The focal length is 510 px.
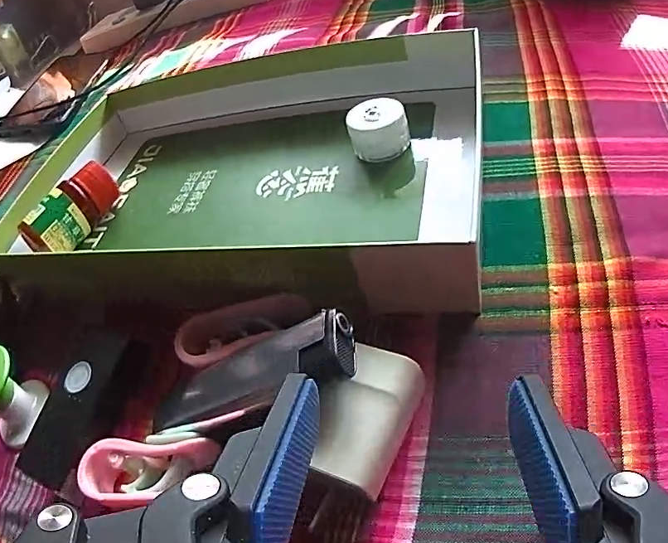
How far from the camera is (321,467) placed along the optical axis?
12.7cm

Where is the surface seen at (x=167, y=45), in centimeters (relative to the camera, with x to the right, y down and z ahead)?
(-17.3, -22.2, 45.6)

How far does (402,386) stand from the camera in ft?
0.447

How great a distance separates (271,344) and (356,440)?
1.49 inches

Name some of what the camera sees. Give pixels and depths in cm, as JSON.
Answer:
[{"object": "white power strip", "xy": [181, 7], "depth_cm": 47.9}, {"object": "small white jar", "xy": [377, 131], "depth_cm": 21.9}, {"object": "beige block", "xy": [371, 425], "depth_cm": 13.0}, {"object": "red-capped bottle", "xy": [69, 214], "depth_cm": 23.7}]

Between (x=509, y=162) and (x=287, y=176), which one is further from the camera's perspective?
(x=287, y=176)

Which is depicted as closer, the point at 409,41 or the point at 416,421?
the point at 416,421

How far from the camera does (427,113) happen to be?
9.67 inches

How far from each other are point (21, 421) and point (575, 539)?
0.683 feet

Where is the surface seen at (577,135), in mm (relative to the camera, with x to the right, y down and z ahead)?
(112, -64, 212)

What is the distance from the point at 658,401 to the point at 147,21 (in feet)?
1.890

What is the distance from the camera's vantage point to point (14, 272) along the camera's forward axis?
218mm

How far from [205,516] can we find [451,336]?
10.8 cm

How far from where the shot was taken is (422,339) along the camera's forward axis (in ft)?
0.541

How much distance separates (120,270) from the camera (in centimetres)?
19.1

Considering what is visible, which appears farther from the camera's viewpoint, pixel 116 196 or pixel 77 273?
pixel 116 196

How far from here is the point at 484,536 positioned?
0.118m

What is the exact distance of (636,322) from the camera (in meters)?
0.144
